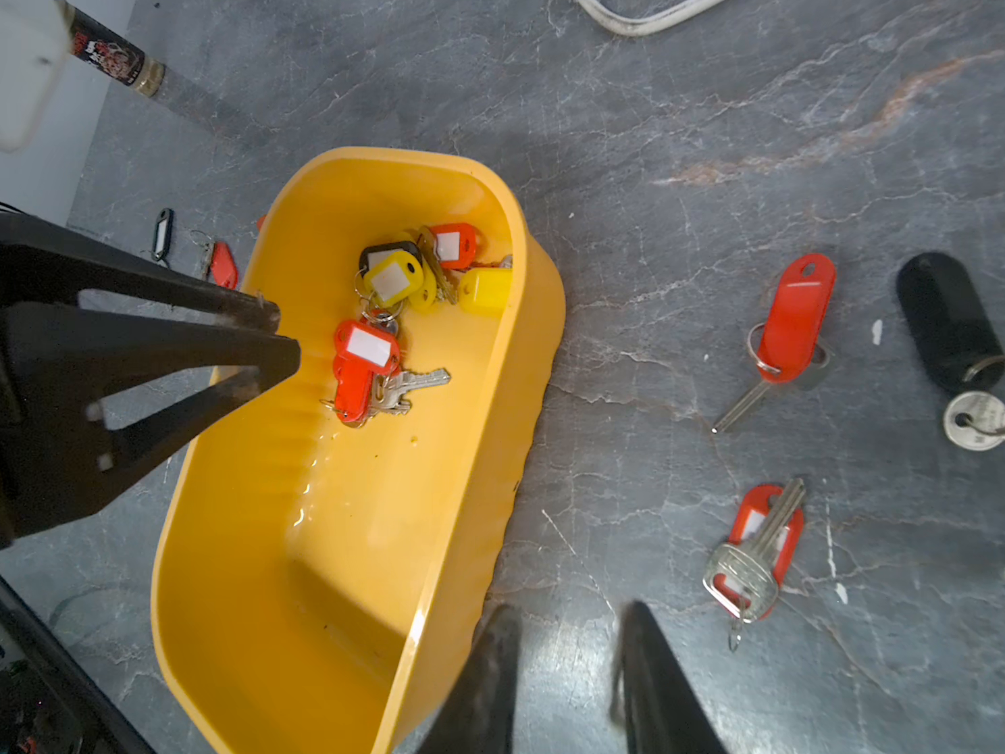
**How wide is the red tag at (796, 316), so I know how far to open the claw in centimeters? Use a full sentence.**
The span of the red tag at (796, 316) from edge to edge is 1.9 centimetres.

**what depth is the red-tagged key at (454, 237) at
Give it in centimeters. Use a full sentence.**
Relative to the camera, the red-tagged key at (454, 237) sits at a depth of 24.5 centimetres.

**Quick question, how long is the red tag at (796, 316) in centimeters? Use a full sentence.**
The longest measurement of the red tag at (796, 316) is around 5.0 centimetres.

